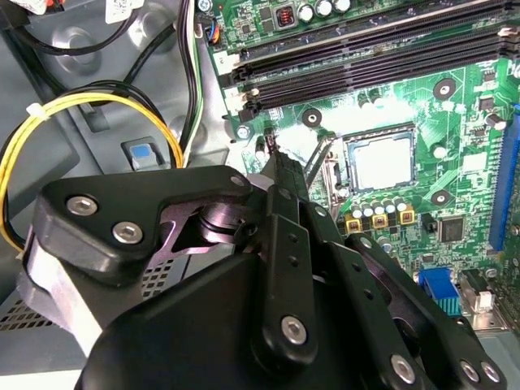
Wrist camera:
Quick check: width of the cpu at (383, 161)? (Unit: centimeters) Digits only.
4.0
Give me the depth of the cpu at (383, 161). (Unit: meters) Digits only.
0.199
